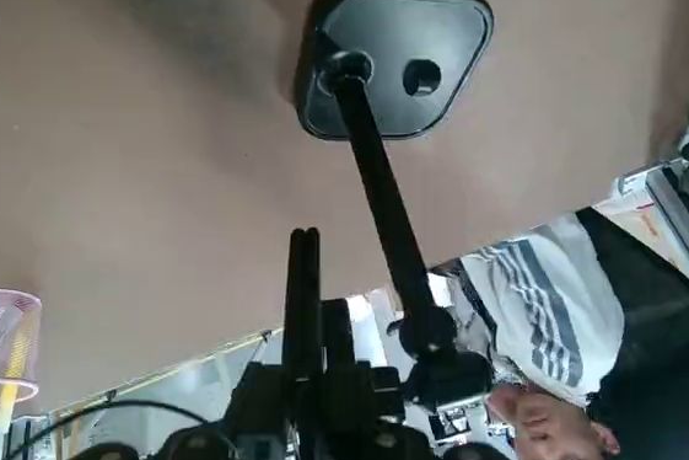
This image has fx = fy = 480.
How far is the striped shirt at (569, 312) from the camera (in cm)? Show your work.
Real size ~ 22.3 cm
Edge pixels: (494, 342), (613, 295)
Size in pixels = sqrt((613 - 494)**2 + (342 - 295)**2) = 128 px
Distance = focal length * real size / size in pixels = 480 * 22.3 / 128 = 83.6 cm
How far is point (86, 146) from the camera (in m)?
0.34
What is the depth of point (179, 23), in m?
0.27
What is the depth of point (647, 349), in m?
0.83
